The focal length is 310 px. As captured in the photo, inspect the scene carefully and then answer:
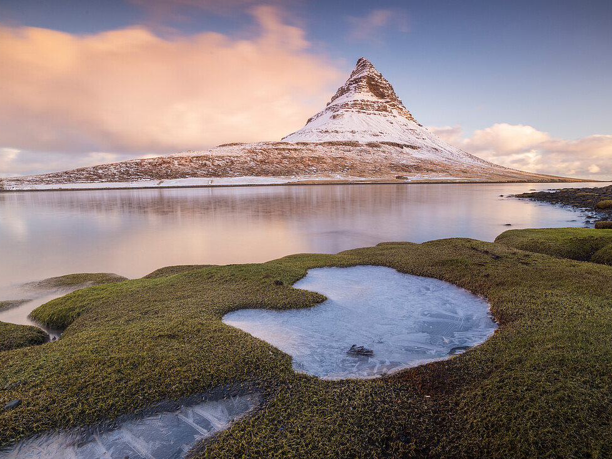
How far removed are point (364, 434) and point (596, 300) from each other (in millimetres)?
5882

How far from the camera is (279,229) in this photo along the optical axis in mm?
22805

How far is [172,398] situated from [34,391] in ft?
5.65

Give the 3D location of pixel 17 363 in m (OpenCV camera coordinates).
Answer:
(-4.22, 1.95, 4.45)

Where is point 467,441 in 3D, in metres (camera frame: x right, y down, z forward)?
(1.62, 2.13, 3.08)

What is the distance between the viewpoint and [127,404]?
3.68 meters

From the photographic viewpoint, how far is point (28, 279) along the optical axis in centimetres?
1171

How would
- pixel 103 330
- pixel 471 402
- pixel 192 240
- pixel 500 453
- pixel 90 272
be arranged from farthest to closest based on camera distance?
pixel 192 240, pixel 90 272, pixel 103 330, pixel 471 402, pixel 500 453

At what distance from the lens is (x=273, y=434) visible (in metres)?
3.18

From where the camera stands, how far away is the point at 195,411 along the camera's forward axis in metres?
3.70

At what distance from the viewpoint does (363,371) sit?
4548mm

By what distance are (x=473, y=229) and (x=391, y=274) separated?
1653 centimetres

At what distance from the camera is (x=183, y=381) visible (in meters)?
4.00

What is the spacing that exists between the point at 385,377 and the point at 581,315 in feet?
12.7

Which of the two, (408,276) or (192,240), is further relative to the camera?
(192,240)

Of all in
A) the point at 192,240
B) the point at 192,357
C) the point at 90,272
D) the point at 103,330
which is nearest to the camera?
the point at 192,357

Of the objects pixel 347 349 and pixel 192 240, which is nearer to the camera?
pixel 347 349

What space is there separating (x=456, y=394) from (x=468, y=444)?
2.33 feet

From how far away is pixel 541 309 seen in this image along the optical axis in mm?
5844

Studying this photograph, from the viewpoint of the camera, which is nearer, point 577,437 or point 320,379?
point 577,437

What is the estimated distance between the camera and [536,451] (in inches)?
112

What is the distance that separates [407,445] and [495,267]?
7444mm

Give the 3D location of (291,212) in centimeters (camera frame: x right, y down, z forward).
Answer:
(-154, -172, 3228)
